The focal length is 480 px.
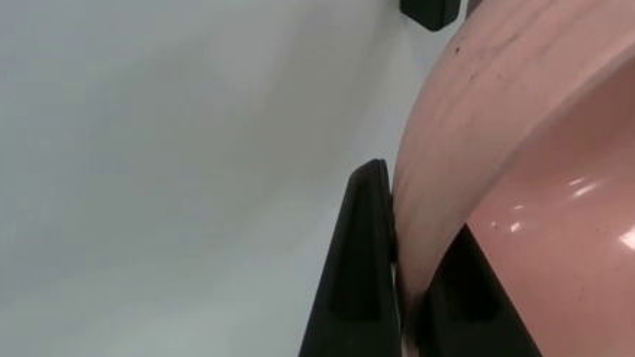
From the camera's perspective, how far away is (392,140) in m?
0.251

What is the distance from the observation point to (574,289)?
0.144 meters

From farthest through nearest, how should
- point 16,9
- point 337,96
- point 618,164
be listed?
point 337,96 > point 618,164 > point 16,9

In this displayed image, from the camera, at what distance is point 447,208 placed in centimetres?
7.6

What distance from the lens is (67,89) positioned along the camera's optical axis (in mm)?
122

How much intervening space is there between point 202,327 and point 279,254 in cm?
5.4

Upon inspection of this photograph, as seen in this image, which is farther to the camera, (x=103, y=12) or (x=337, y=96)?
(x=337, y=96)

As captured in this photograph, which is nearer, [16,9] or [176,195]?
[16,9]

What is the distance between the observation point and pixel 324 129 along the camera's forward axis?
0.673ft

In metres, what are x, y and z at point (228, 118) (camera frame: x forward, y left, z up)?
(0.164, 0.029, 0.020)

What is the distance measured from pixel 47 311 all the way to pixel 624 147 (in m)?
0.196

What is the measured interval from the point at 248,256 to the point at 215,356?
0.085 m

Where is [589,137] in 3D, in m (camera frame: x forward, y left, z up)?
(0.136, -0.082, 0.013)

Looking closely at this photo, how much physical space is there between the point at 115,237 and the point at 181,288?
0.175ft

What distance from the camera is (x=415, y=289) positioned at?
8.3cm

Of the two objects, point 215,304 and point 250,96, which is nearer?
point 250,96

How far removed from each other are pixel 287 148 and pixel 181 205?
0.047 metres

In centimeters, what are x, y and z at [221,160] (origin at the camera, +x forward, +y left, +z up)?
(17.5, 3.4, 0.6)

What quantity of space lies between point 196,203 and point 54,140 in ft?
0.199

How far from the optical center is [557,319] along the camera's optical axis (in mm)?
143

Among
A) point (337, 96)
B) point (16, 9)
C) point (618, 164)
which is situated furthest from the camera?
point (337, 96)

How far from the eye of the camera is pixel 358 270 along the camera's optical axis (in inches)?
3.28

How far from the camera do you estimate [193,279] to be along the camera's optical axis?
212 mm
